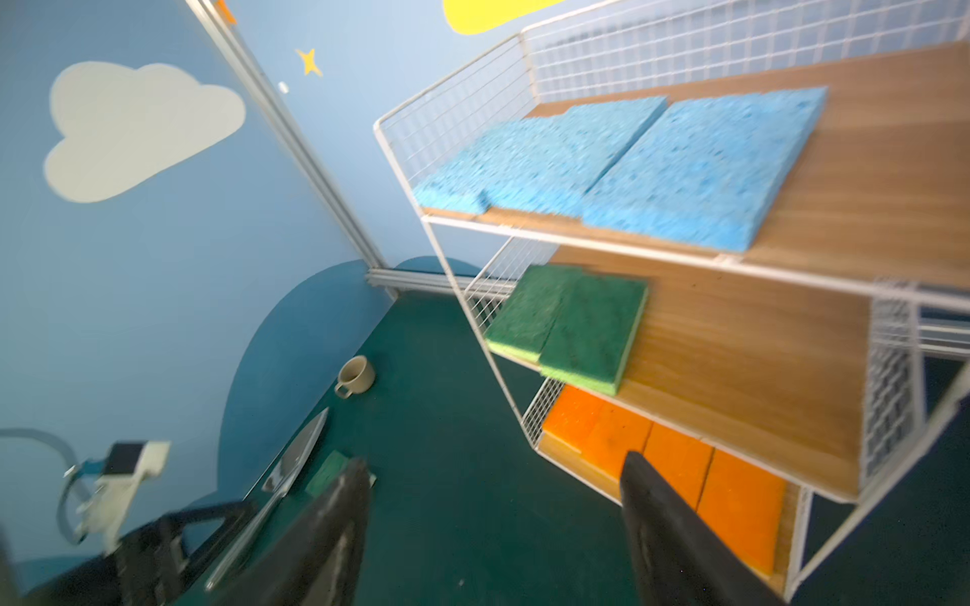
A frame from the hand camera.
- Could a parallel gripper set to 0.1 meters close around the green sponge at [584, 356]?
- Yes
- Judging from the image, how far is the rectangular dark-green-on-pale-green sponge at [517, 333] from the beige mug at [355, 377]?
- My estimate is 0.549 meters.
